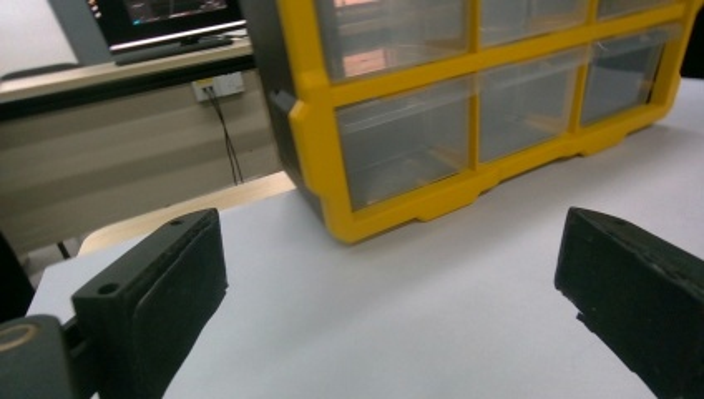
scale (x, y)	Not in frame.
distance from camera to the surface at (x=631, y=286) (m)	0.069
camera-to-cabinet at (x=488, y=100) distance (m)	0.291
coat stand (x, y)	No coat stand visible.
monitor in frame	True.
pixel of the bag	Not visible.
